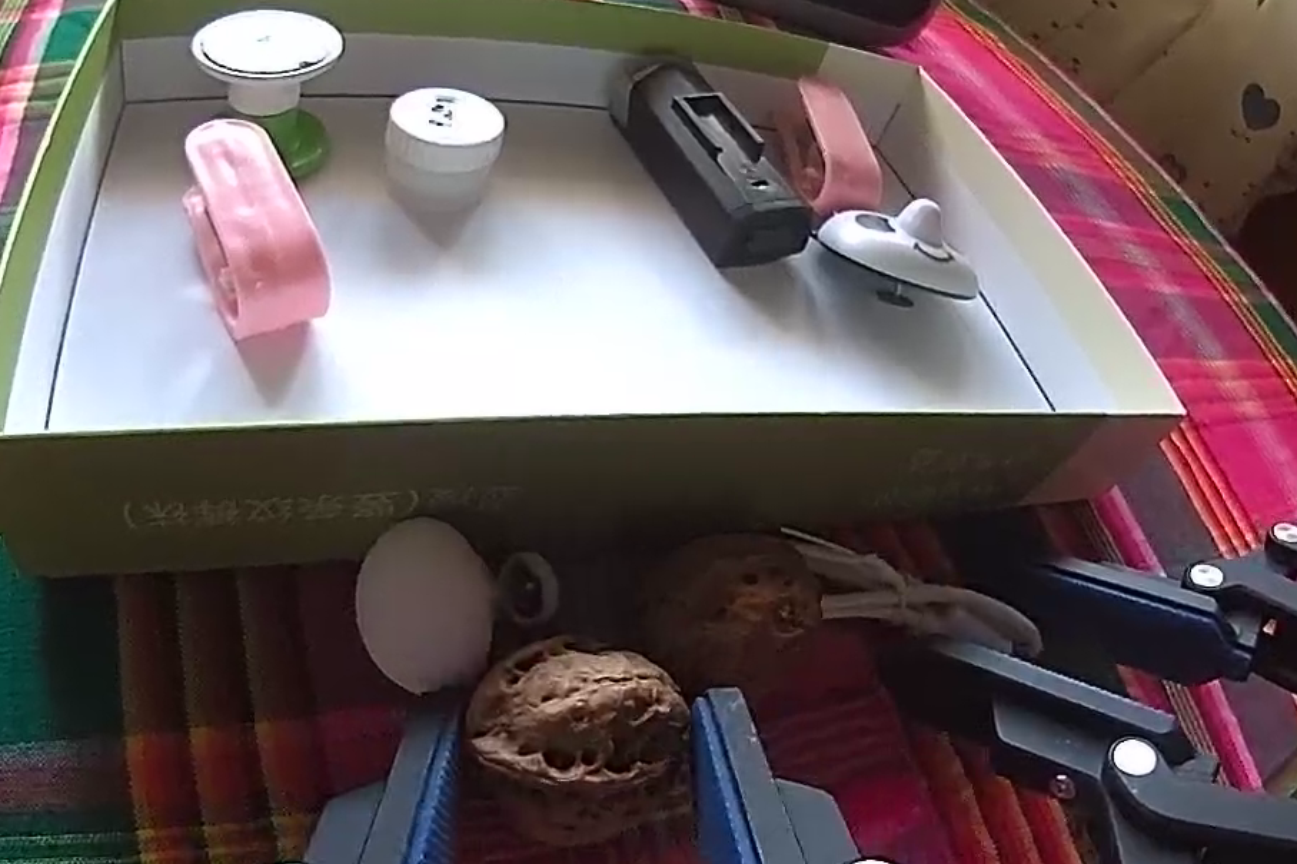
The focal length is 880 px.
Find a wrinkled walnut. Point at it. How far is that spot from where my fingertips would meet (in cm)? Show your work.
Where the fingertips would meet: pixel (573, 722), depth: about 13.1 cm
Wrinkled walnut: pixel (575, 733), depth: about 10.8 cm
Ahead = object depth - fingertip depth = 10.8 - 13.1 = -2.3 cm
Right of the fingertips: about 0.0 cm
Down from the fingertips: about -0.5 cm
Straight-line distance = sqrt(ahead^2 + right^2 + down^2) = sqrt((-2.3)^2 + 0.0^2 + (-0.5)^2) = 2.4 cm
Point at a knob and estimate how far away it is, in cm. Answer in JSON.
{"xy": [895, 239], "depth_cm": 20.0}
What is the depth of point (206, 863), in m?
0.11
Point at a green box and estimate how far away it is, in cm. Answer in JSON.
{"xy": [431, 499], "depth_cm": 12.8}
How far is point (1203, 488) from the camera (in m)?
0.22
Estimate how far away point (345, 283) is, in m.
0.17
